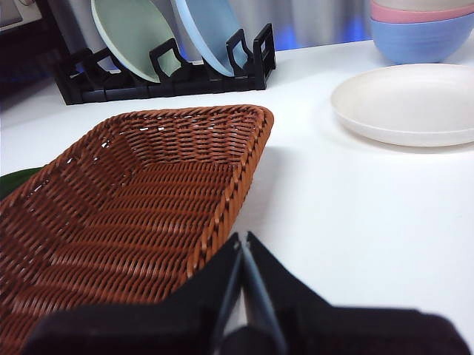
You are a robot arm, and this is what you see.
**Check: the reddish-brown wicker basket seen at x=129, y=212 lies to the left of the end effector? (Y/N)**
Y

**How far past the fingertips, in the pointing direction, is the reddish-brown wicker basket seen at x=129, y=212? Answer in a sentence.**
The fingertips would come level with the reddish-brown wicker basket seen at x=129, y=212 after a forward move of 0.172m.

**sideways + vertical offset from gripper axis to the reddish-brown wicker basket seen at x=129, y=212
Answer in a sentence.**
To center the reddish-brown wicker basket seen at x=129, y=212 on the tool axis, the gripper moves 0.109m left and 0.076m down.

